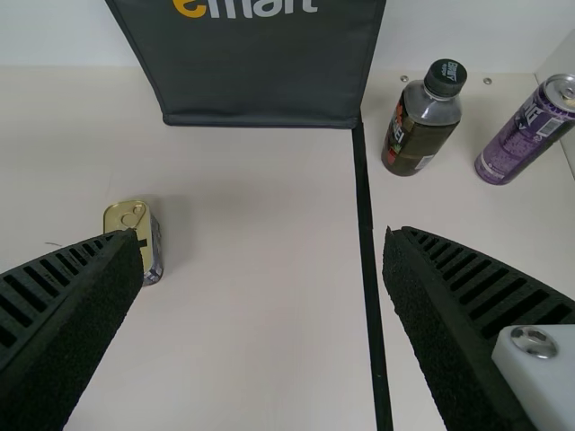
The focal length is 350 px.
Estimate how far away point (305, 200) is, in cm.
49.3
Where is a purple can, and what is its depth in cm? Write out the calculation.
Position in the image: (526, 135)
Edges: (514, 114), (550, 146)
Size in pixels = √((550 - 514)² + (146 - 114)²) = 48 px
True size ≈ 5.6 cm
Distance from the camera = focal length · true size / size in pixels = 350 · 5.6 / 48 = 40.8 cm
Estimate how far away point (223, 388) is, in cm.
38.9
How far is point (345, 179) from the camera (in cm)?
50.9
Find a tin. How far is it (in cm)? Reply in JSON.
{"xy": [149, 222], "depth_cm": 42.9}
